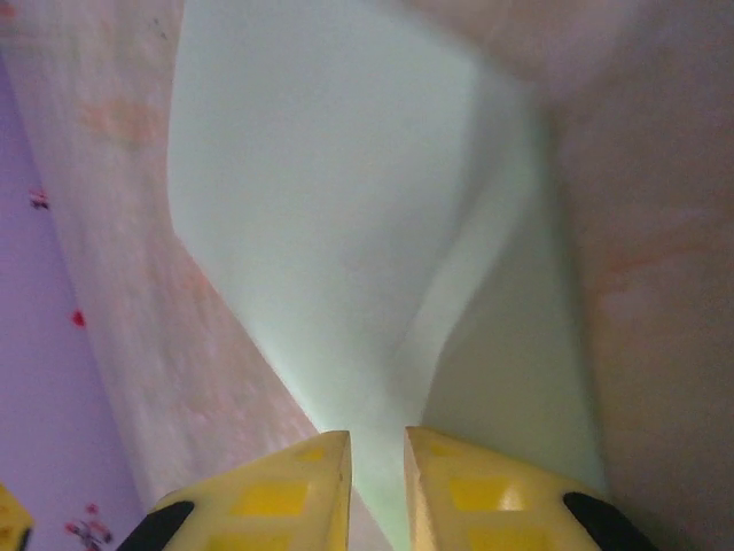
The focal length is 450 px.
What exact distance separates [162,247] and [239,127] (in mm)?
112

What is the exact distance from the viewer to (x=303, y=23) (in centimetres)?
9.2

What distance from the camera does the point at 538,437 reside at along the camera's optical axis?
72 mm

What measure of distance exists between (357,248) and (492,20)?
4.9 cm

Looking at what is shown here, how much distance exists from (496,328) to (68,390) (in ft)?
2.218

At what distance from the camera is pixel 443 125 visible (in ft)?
0.238

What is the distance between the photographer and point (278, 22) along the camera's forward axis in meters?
0.098

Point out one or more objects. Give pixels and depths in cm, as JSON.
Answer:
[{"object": "sheet", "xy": [334, 207], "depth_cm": 9.8}]

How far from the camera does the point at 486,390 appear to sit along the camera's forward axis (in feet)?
0.256

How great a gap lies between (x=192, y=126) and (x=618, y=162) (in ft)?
0.441

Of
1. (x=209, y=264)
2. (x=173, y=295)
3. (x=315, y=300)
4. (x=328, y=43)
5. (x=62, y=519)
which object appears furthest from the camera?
(x=62, y=519)

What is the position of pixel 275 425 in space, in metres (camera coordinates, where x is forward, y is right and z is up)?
(0.154, -0.033, -0.052)

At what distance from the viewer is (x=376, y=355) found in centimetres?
9.9

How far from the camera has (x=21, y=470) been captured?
54.3 cm

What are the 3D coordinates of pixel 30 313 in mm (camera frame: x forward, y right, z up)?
(578, -445, -49)

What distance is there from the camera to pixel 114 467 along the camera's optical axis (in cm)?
59.6

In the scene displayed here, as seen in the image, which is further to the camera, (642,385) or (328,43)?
(328,43)

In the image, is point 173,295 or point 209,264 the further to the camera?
point 173,295
